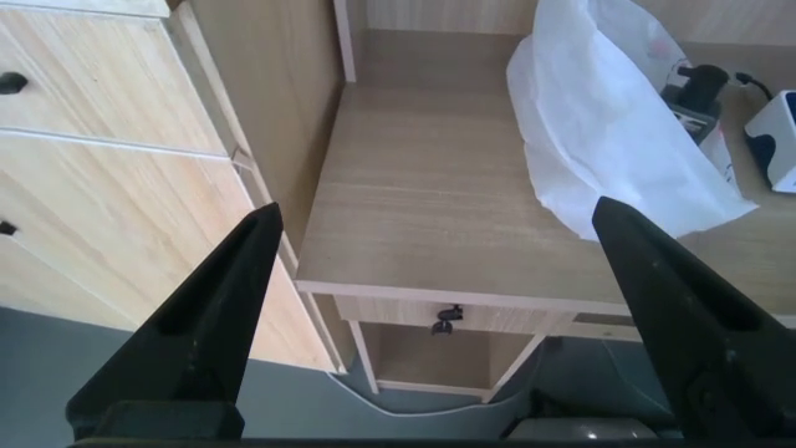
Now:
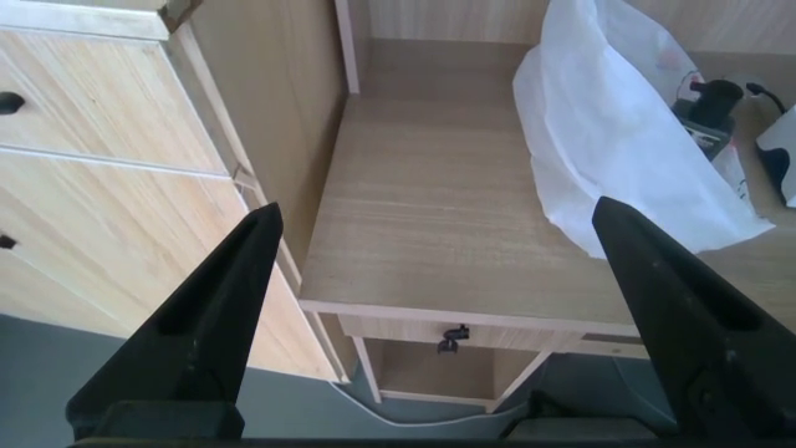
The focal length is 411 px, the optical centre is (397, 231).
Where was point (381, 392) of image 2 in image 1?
[378, 382]
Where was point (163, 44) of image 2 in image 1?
[164, 21]
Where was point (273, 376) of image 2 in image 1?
[270, 367]
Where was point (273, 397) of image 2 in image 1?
[270, 388]
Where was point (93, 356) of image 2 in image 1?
[92, 349]
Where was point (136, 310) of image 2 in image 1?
[135, 299]
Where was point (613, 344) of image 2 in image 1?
[605, 326]
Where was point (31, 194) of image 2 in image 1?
[32, 178]
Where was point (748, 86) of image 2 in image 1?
[737, 75]
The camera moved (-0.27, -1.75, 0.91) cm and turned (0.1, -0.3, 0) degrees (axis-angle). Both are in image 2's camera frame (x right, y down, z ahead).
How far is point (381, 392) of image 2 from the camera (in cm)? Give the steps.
In image 1: (378, 382)
Lens distortion: small
With the camera's turn undone = (378, 382) rotated by (-0.1, 0.3, 0) degrees = (380, 383)
Parallax in y = 383 − 392 = -9 px, too small to triangulate
Depth by eye ≈ 91.0 cm
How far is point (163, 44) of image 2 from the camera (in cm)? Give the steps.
In image 1: (164, 21)
Lens distortion: small
With the camera's turn undone = (164, 21) rotated by (-0.1, 0.3, 0) degrees = (167, 23)
Parallax in y = 23 − 44 = -21 px
Pixels from centre = 23 − 231 = -208 px
Depth = (focal length × move down − pixels from centre × move ahead) ÷ parallax = (411 × (-1.75) − (-208) × 0.91) ÷ (-21) = (-719.25 − (-189.28)) ÷ (-21) = -529.97 ÷ (-21) = 25.2 cm
